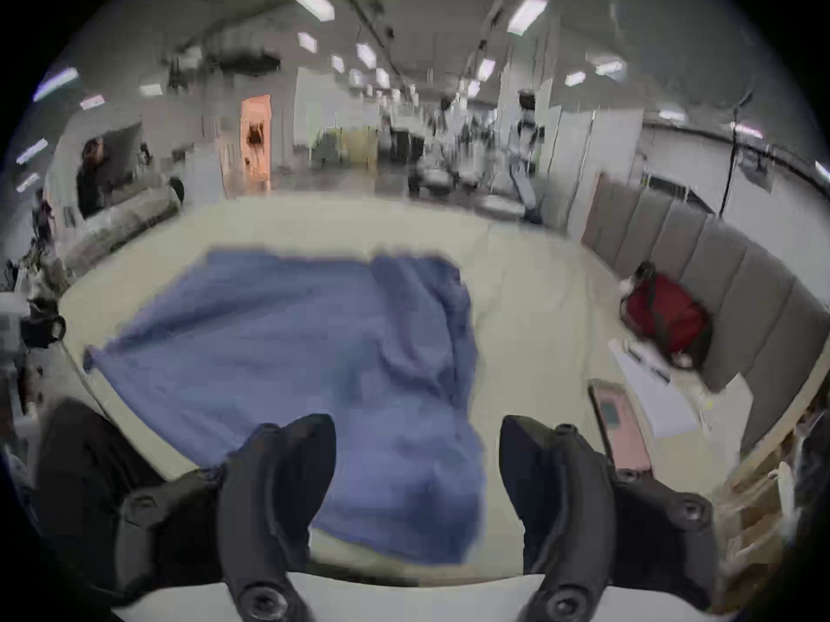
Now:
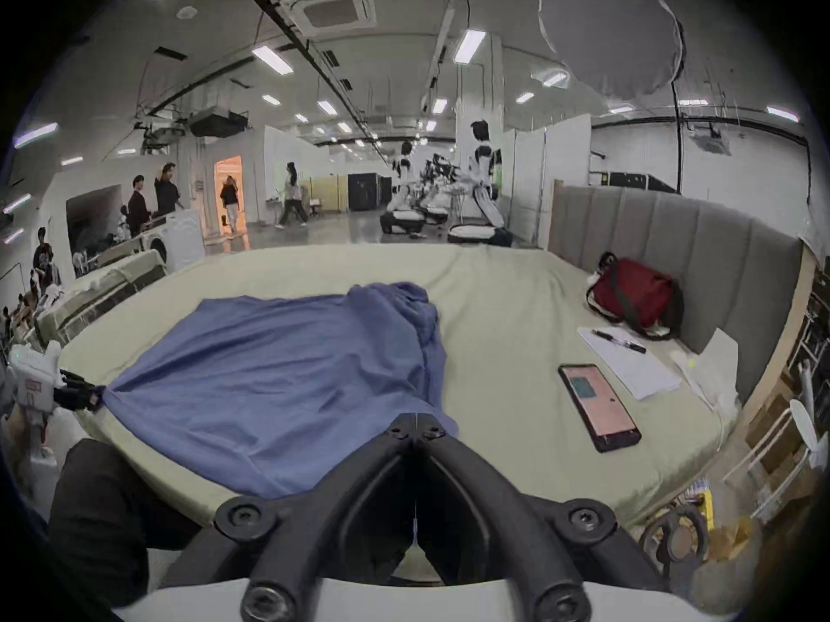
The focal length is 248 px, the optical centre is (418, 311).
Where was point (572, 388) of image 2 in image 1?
[599, 411]
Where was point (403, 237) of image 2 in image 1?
[430, 200]
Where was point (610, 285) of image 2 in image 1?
[646, 301]
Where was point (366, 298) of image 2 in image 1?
[393, 270]
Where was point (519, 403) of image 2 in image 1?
[545, 420]
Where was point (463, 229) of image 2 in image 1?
[492, 201]
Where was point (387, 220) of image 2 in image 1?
[415, 180]
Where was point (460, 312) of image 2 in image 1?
[491, 301]
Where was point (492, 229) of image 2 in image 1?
[522, 207]
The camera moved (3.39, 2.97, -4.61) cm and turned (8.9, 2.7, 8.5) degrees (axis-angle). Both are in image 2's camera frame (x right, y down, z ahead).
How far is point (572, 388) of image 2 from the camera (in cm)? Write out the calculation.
Match in image 1: (599, 411)
Lens distortion: too large to triangulate
Depth by eye ≈ 30.3 cm
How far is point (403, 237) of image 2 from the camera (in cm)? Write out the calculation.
Match in image 1: (430, 200)
Lens distortion: too large to triangulate
Depth by eye ≈ 363.8 cm
